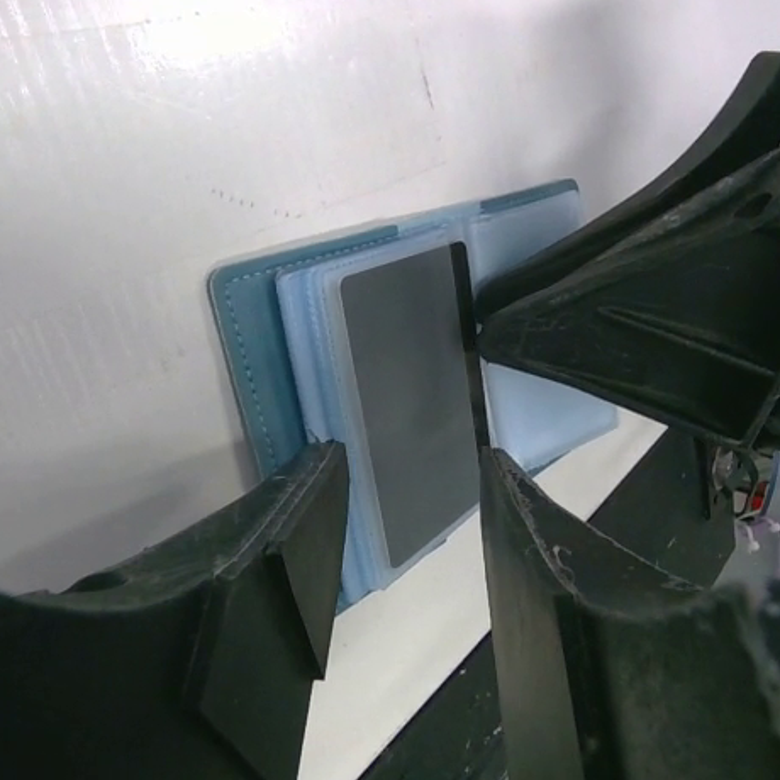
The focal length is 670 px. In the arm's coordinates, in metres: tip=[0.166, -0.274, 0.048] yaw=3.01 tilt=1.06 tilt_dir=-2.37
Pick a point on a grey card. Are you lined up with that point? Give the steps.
Grey card: at (402, 306)
Where the gripper would land if lowered straight down: (323, 432)
Gap right in the picture: about 0.028 m
Gap up in the picture: about 0.032 m
Picture right, in the arm's axes = (cos(yaw), sin(yaw)) = (cos(3.01), sin(3.01)) = (-0.991, 0.131)
Picture up, in the arm's axes = (-sin(yaw), cos(yaw)) = (-0.131, -0.991)
Move = gap right * picture right + gap up * picture up = 0.028 * (-0.991, 0.131) + 0.032 * (-0.131, -0.991) = (-0.032, -0.028) m
New position = tip + move = (0.166, -0.274) + (-0.032, -0.028) = (0.134, -0.302) m
Distance to move = sqrt((-0.032)^2 + (-0.028)^2) = 0.043 m
Lined up (within 0.02 m)? 0.043 >= 0.02, so no
